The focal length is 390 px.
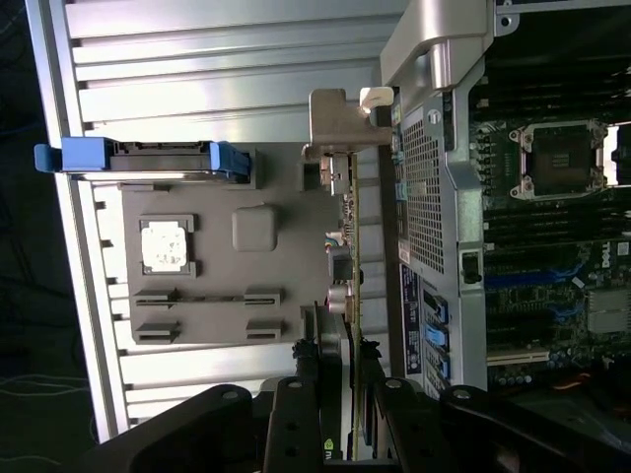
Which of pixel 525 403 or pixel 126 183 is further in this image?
pixel 525 403

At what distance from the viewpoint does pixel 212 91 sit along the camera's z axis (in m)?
0.386

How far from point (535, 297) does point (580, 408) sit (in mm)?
110

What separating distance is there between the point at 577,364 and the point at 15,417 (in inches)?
64.19

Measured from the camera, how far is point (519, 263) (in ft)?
1.291

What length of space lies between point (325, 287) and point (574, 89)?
1.022 feet

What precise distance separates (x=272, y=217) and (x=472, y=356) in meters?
0.158

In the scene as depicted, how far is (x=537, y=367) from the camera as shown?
0.402m

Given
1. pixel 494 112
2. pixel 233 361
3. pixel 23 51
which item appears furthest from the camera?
pixel 23 51

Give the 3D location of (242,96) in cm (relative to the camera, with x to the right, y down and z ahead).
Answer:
(-7.2, -14.5, 38.7)

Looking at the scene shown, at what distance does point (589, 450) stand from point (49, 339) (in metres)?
1.523

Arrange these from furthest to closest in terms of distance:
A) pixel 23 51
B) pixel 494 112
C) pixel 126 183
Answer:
1. pixel 23 51
2. pixel 494 112
3. pixel 126 183

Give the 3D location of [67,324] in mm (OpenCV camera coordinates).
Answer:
(-801, 270, 1246)

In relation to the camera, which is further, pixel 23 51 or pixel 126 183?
pixel 23 51

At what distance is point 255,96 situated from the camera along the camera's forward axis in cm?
38.7

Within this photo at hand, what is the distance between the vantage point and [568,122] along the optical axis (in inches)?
14.80

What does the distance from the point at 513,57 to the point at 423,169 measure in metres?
0.168

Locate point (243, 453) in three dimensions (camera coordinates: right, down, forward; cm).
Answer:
(-1.9, 5.5, 10.0)

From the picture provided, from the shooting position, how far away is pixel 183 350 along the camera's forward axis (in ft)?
1.375

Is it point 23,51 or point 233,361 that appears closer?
point 233,361

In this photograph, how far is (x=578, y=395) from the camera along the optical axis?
1.223 ft

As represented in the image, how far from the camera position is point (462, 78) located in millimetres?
230

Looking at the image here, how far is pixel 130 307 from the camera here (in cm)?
40.2
